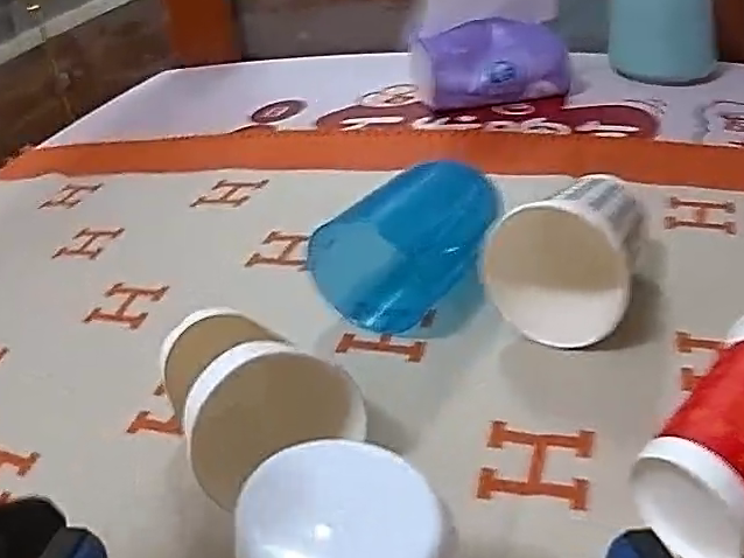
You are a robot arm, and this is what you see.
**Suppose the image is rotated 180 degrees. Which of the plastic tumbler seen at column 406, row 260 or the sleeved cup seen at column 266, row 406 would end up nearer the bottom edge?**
the plastic tumbler

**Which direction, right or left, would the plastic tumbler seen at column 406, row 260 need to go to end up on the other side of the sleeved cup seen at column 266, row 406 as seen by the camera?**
left

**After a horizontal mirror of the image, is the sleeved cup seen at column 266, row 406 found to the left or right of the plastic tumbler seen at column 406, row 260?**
right

